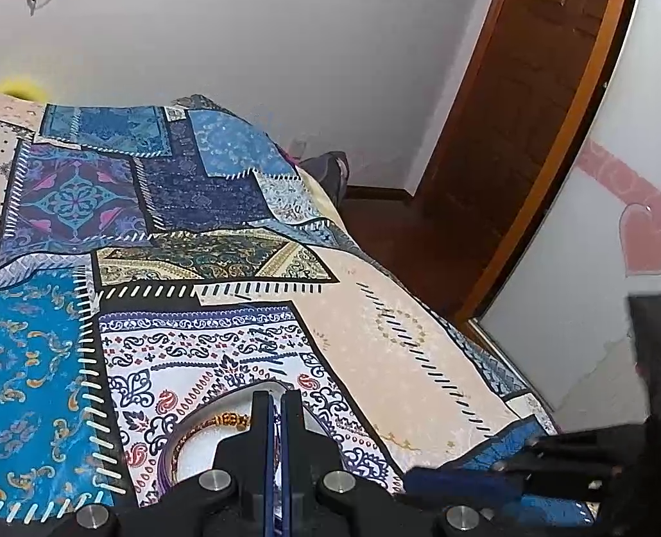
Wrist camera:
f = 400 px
farther from camera (the point at column 386, row 498 vs the point at column 279, row 22): The point at column 279, row 22.
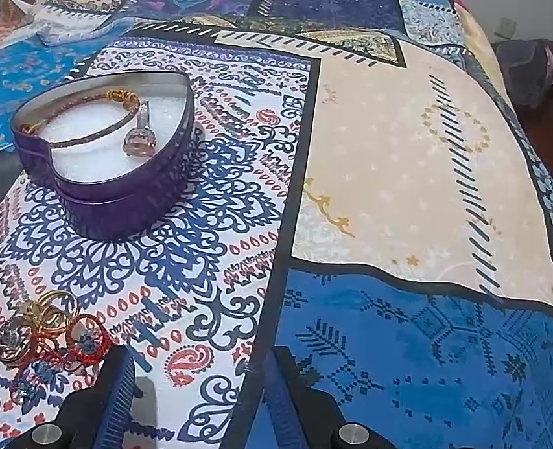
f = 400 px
farther from camera (the point at column 358, row 90 vs the point at column 151, row 441): The point at column 358, row 90.
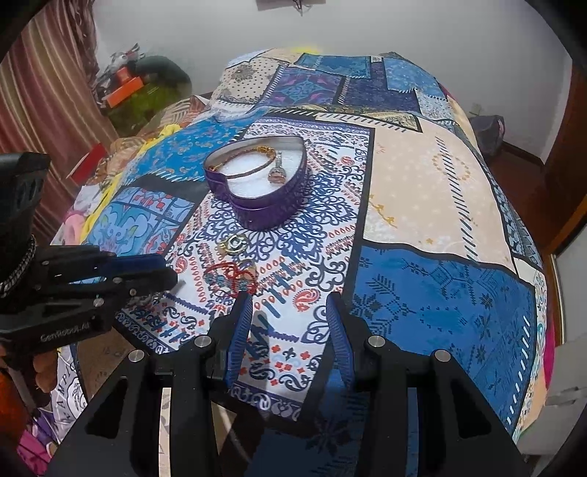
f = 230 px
farther from camera (the point at column 299, row 89 vs the point at column 98, row 319): The point at column 299, row 89.
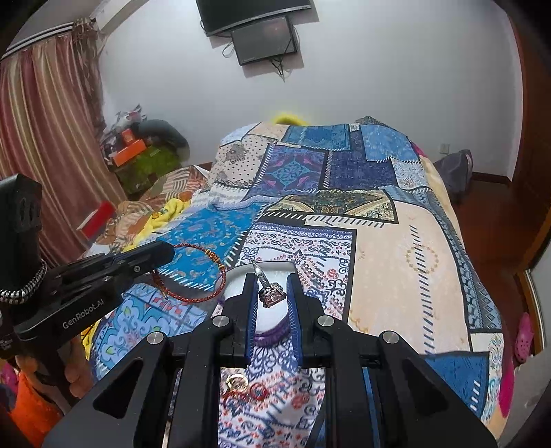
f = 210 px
farther from camera (the point at column 245, row 256 vs the point at column 139, row 130): The point at column 139, row 130.
